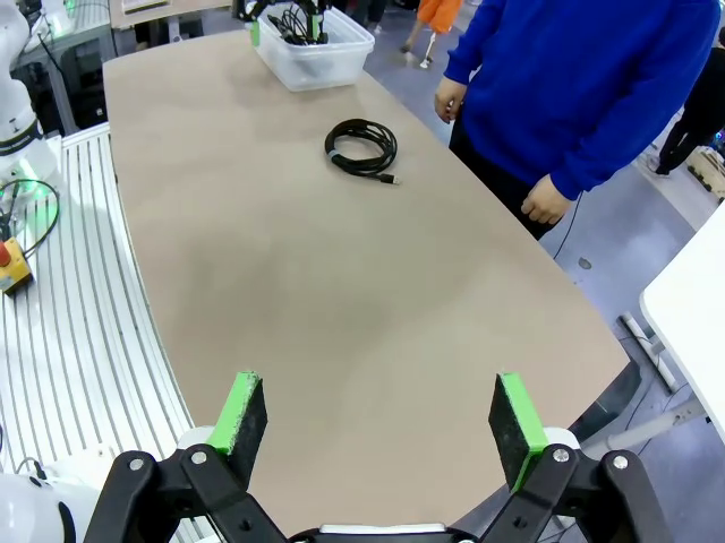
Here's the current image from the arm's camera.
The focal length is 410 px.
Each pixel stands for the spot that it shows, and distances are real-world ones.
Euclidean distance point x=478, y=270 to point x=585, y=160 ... 368 millimeters
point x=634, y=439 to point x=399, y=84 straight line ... 2640 millimeters
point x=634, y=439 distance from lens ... 847 millimeters
